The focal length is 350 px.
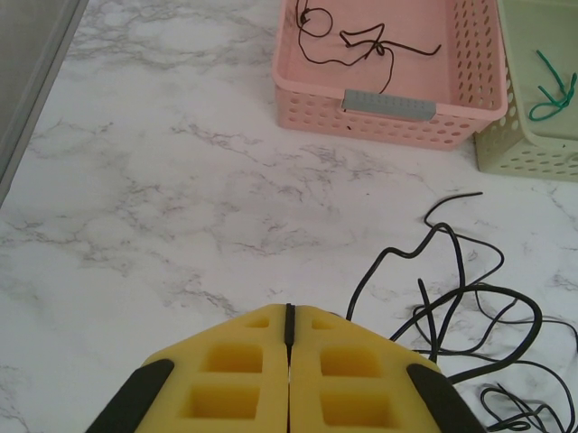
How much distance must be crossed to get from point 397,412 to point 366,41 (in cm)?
44.3

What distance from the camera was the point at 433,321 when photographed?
321 millimetres

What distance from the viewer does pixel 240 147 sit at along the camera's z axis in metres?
0.37

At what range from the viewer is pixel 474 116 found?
0.30m

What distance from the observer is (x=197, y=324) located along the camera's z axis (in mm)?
311

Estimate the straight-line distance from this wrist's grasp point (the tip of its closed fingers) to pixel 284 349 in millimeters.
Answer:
25

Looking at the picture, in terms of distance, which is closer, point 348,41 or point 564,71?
point 348,41

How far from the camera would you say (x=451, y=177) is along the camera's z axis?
0.37 meters

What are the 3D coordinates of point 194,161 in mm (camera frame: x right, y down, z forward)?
(-96, -57, 364)

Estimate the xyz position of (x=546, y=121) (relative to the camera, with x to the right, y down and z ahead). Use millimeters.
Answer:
(296, -108, 397)

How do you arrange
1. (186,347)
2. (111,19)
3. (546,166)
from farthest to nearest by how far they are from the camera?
(111,19) > (546,166) > (186,347)

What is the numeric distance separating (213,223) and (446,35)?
36.6cm

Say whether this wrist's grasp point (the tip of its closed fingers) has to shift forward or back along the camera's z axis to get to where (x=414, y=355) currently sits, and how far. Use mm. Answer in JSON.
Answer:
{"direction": "back", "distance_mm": 28}

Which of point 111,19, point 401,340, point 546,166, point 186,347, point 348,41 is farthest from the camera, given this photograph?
point 111,19

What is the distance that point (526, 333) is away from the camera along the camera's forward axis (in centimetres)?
32.3

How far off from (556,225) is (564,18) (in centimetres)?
29.0

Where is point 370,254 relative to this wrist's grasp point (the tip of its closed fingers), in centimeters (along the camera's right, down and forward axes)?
(7.9, 0.8, 24.5)

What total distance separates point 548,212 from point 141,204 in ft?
1.37

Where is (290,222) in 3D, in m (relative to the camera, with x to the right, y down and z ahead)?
(0.003, 0.006, 0.347)

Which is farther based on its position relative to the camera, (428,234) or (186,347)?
(428,234)

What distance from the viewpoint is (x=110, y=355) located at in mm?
299

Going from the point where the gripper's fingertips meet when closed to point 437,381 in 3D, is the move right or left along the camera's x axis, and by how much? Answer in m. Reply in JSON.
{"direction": "right", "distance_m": 0.025}

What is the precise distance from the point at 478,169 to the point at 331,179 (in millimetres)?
161

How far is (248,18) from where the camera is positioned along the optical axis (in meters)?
0.43

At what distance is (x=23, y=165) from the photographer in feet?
1.16

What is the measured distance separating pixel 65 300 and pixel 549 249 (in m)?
0.47

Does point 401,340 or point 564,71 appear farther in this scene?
point 564,71
